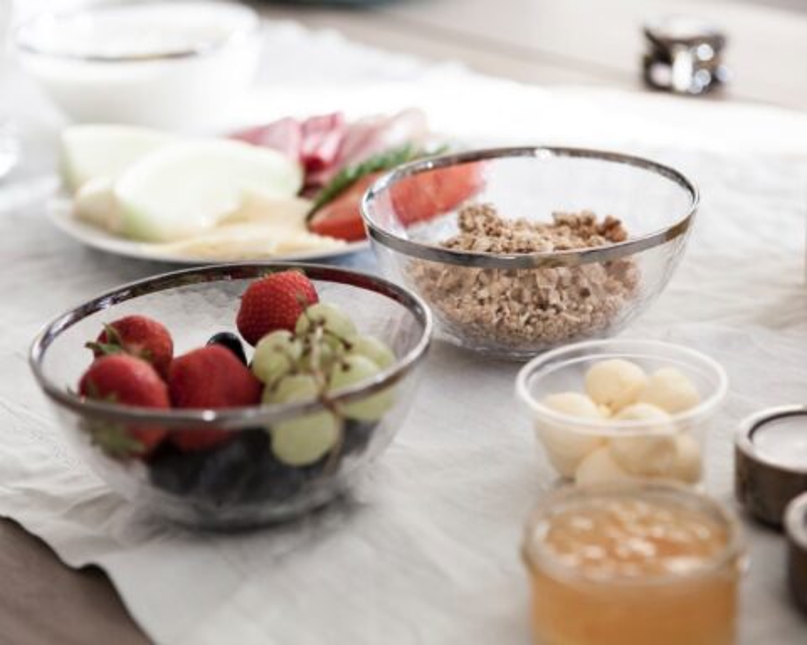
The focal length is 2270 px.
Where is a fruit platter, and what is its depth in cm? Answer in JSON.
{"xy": [239, 187], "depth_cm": 123.4}
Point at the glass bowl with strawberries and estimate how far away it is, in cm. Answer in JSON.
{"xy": [236, 385], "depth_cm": 89.2}
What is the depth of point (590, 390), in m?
0.92
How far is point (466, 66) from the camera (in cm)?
150.2
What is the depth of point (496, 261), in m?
1.00
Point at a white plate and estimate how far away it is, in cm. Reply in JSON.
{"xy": [165, 256], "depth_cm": 114.3}
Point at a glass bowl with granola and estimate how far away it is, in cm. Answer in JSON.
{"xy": [530, 242], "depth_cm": 101.6}
